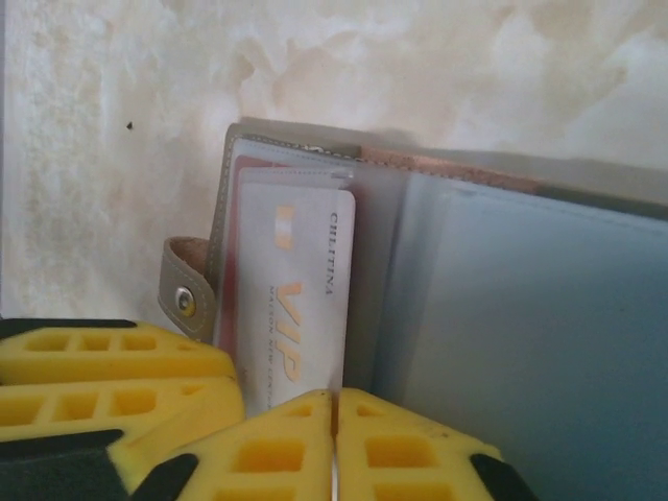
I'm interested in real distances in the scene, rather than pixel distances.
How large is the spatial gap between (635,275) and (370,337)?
0.06 meters

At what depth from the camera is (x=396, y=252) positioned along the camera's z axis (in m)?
0.09

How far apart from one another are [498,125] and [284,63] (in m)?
0.07

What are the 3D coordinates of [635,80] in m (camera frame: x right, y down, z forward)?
(0.049, -0.029, 0.067)

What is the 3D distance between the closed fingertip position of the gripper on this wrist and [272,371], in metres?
0.03

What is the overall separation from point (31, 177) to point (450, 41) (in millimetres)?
349

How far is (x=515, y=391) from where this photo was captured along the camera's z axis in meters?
0.08

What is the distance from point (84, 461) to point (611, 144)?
114 millimetres

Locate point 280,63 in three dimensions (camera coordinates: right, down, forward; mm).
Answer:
(-16, -58, 123)

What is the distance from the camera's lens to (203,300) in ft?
0.40

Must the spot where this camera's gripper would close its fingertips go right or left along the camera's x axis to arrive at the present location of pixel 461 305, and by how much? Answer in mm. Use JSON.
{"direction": "right", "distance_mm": 26}

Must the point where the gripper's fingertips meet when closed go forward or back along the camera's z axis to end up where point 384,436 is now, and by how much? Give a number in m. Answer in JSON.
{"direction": "back", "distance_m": 0.023}

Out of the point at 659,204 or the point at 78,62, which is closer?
the point at 659,204

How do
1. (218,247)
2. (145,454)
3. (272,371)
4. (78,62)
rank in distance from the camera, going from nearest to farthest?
(145,454)
(272,371)
(218,247)
(78,62)

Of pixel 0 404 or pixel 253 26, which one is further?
pixel 253 26

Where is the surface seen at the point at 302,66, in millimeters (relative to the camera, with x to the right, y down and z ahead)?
(-9, -54, 117)

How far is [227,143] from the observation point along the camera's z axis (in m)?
0.14

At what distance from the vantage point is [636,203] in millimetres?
67

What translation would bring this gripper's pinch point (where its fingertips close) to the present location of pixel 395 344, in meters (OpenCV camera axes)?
(0.013, -0.015, 0.002)

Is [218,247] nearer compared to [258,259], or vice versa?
[258,259]

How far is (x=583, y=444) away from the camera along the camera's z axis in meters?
0.07

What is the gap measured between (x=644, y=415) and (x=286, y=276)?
76 millimetres

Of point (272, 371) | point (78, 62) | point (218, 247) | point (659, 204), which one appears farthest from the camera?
point (78, 62)

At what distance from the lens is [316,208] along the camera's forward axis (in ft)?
0.31

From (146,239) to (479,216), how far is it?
157mm

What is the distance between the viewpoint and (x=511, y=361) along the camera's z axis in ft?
0.26

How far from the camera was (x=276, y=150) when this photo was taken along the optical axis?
11.8 cm
